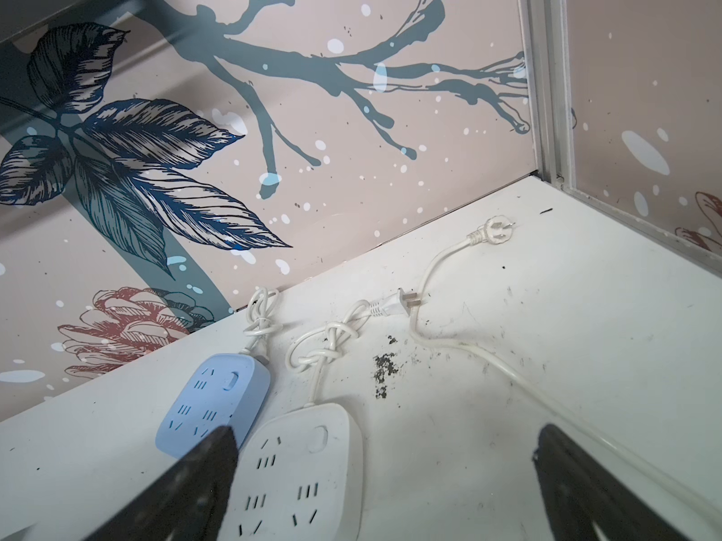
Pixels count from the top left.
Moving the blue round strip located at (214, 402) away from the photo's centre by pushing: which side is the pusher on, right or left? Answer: right
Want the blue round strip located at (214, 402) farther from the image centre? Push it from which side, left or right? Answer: right
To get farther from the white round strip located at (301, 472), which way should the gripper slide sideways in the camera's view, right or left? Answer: right
